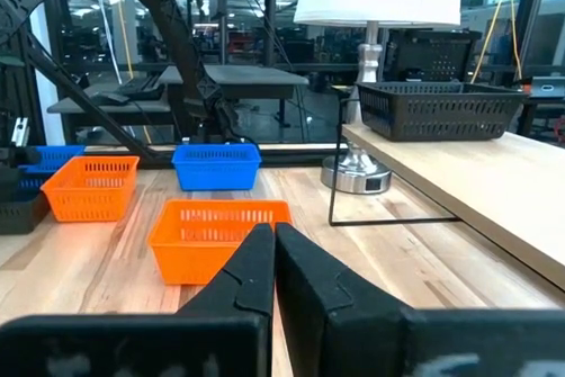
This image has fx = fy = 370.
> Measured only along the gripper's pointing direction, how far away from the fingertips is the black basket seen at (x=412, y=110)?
Roughly 25.4cm.
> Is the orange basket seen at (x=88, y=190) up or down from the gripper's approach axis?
Down.
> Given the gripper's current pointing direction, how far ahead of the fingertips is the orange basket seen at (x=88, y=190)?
Roughly 36.1cm.
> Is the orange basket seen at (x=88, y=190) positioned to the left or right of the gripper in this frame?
Left.
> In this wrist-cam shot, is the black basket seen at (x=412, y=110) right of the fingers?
Yes.
